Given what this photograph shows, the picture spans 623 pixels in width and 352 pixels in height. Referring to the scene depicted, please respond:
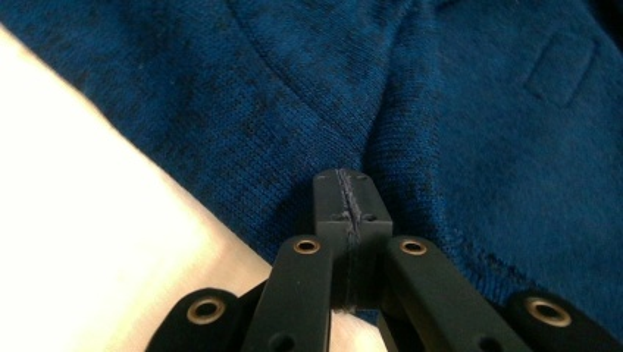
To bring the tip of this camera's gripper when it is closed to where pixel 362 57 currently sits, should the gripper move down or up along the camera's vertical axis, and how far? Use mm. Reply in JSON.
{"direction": "up", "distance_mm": 56}

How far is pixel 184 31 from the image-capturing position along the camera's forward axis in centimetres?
12.1

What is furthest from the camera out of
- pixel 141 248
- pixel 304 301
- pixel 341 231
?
pixel 141 248

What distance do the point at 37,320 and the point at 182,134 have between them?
0.239ft

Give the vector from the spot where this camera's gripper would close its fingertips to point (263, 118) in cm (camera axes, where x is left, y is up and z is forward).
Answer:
(2.7, 2.9, 0.5)

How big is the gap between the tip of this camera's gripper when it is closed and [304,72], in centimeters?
5.1

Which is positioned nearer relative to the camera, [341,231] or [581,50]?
[341,231]

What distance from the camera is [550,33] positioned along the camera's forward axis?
0.481ft

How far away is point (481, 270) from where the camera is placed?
0.096m

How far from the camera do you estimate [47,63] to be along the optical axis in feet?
0.371

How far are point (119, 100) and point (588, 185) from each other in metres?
0.188

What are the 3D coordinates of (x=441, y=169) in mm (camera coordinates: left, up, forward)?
(-43, 2, 106)

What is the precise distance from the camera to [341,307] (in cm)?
8.2

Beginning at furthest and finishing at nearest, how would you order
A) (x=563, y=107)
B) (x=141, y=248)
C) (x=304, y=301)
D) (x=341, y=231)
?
1. (x=563, y=107)
2. (x=141, y=248)
3. (x=341, y=231)
4. (x=304, y=301)

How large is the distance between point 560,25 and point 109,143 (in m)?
0.200

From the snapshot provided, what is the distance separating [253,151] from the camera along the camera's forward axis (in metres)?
0.115

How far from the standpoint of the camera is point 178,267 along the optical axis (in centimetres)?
10.7

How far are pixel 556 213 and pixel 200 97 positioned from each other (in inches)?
5.73

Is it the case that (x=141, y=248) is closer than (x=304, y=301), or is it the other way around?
(x=304, y=301)

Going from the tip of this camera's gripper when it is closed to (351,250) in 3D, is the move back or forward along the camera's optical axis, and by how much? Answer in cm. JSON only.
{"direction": "back", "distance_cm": 3.6}

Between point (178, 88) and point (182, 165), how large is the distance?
0.030 meters

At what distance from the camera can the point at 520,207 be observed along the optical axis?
0.405ft

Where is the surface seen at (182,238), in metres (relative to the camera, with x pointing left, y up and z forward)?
(0.044, -0.021, 0.109)

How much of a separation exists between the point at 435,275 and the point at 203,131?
0.090 meters

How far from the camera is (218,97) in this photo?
0.386 feet

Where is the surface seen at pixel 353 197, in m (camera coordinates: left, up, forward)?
(-0.011, -0.006, 0.086)
